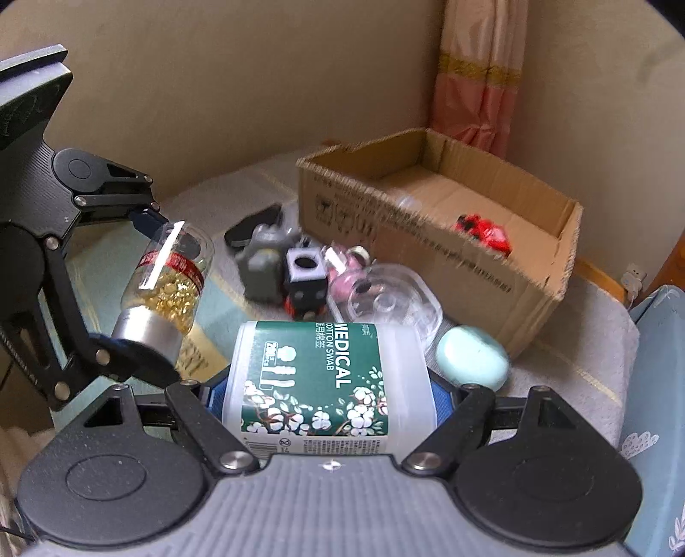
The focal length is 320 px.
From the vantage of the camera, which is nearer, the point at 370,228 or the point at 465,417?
the point at 465,417

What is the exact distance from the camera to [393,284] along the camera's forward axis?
0.236 metres

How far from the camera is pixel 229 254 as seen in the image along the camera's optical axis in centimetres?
30.9

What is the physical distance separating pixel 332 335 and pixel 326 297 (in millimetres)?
114

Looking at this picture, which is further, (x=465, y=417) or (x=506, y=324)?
(x=506, y=324)

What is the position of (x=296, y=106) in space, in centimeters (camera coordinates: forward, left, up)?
(51.5, 6.4, 34.7)

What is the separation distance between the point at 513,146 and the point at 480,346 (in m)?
1.047

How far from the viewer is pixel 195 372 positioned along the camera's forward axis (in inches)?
8.50

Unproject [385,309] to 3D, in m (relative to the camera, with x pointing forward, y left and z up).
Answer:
(0.220, -0.038, -0.011)

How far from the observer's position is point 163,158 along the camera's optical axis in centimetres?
39.5

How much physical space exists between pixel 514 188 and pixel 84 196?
46.4cm

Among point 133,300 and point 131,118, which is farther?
point 131,118

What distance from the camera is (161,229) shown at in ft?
0.609

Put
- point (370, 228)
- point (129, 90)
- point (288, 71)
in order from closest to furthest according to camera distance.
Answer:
point (370, 228)
point (129, 90)
point (288, 71)

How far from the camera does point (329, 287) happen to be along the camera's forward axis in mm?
240

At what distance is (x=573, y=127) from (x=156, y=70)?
114.0cm

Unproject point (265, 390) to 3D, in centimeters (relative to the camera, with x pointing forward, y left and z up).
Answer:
(10.5, 2.3, -3.4)

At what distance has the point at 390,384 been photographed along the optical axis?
4.37 inches

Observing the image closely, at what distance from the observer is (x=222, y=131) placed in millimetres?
445

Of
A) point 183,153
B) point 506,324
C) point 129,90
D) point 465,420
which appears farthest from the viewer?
point 183,153

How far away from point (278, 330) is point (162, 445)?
7.3cm

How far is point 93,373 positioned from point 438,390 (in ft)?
0.477

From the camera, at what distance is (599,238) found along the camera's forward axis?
82.4cm
